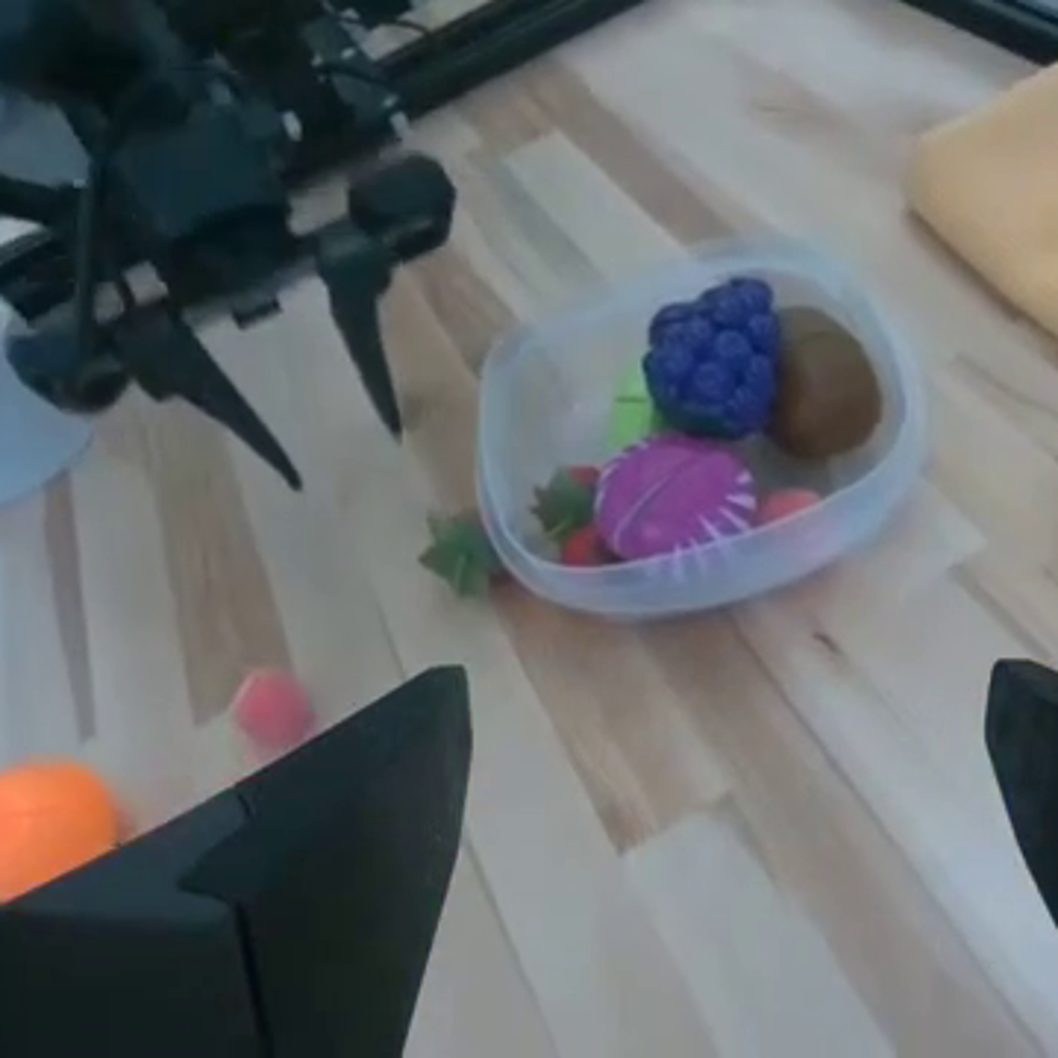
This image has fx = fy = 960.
Would the pink fruit located at (674, 504) go between two walls 1 inch apart? -> No
I want to know how far the pink fruit located at (674, 504) is from the camera. (Unit: inches) Reply in plain English. -> 13 inches from the camera.
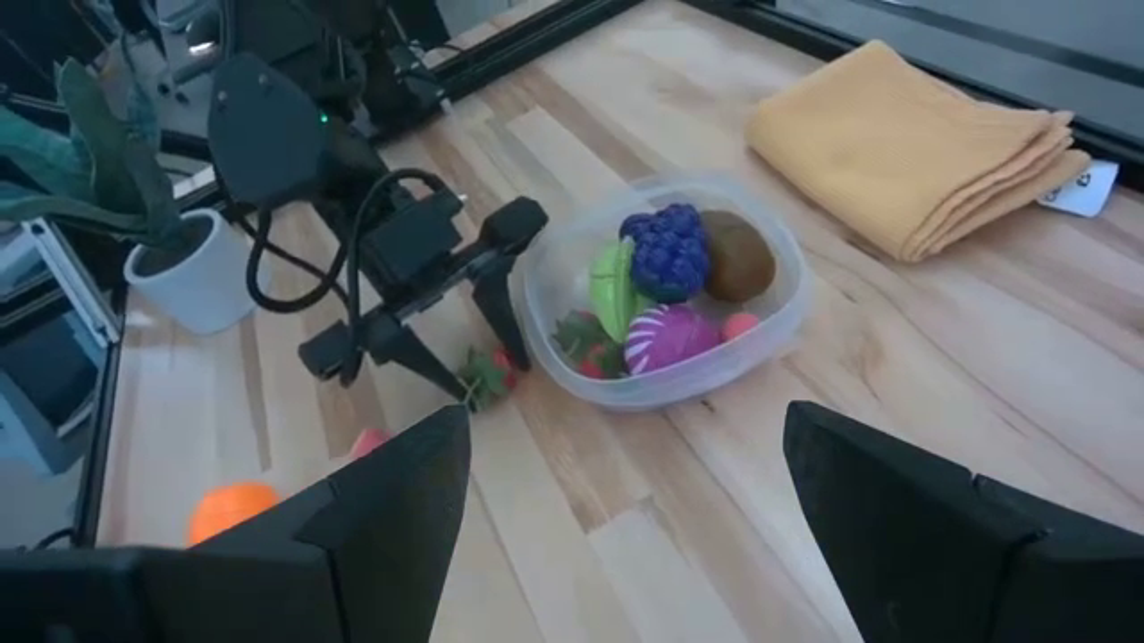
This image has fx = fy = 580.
I want to know how far the pink fruit located at (672, 333) is from the camera. (Unit: inches) Reply in plain English. -> 13 inches from the camera.
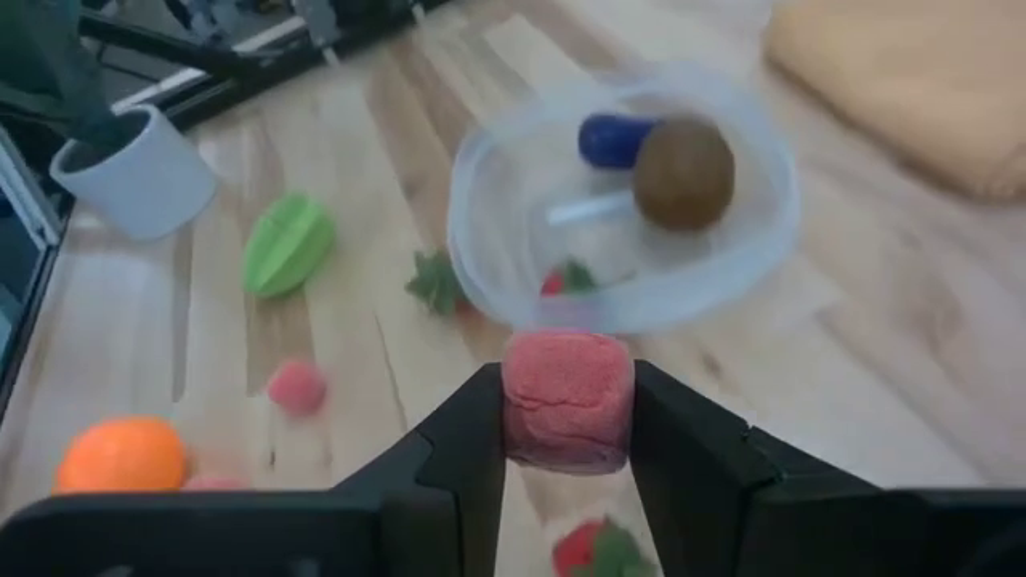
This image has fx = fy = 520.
I want to know how far the brown fruit located at (685, 157) is from the camera. (Unit: inches) Reply in plain English. -> 10 inches from the camera.
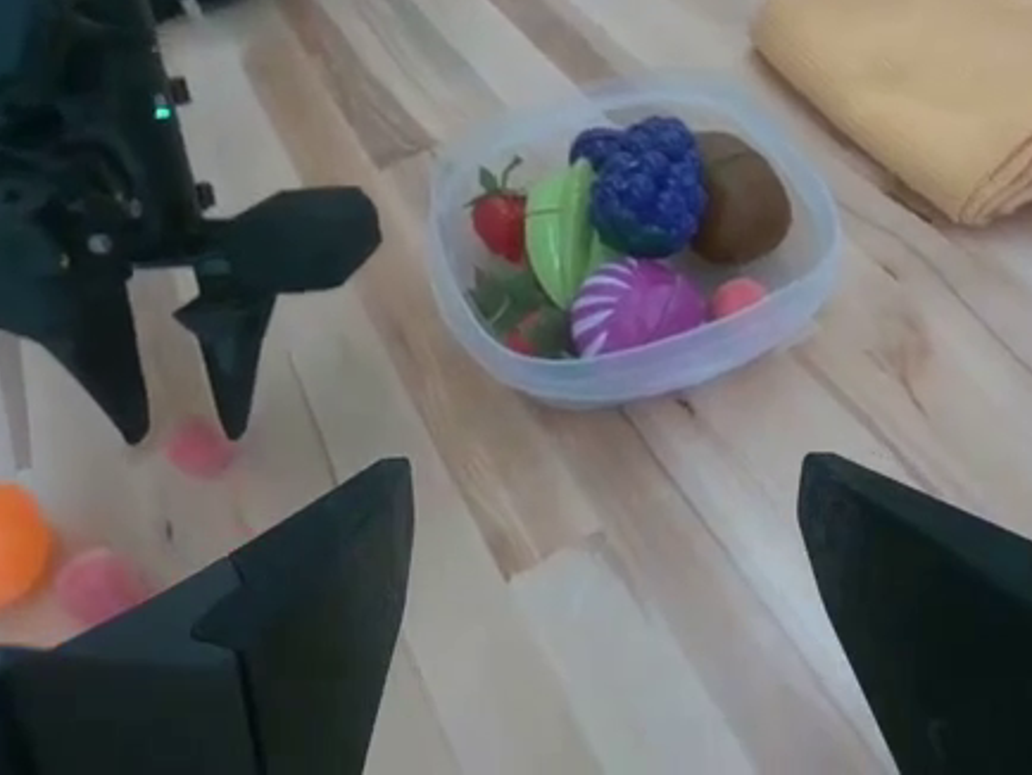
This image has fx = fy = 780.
I want to know how far the strawberry located at (498, 217) is from the camera. (Unit: inches) Reply in plain English. -> 14 inches from the camera.
